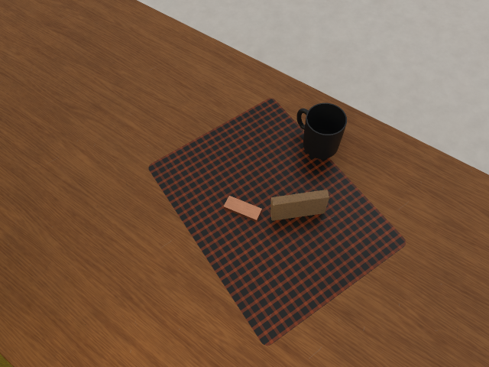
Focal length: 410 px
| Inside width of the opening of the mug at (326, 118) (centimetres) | 7.6 |
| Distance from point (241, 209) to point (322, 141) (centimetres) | 21.0 |
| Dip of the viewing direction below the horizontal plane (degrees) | 61 |
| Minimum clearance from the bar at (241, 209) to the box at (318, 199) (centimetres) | 1.8 |
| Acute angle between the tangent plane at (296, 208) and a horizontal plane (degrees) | 90 |
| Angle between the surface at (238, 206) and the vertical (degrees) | 90 |
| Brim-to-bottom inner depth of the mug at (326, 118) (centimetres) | 8.4 |
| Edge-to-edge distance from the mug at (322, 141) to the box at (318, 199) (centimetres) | 10.9 |
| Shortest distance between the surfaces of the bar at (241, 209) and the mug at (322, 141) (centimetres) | 16.7 |
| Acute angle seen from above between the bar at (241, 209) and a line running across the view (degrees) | 25 |
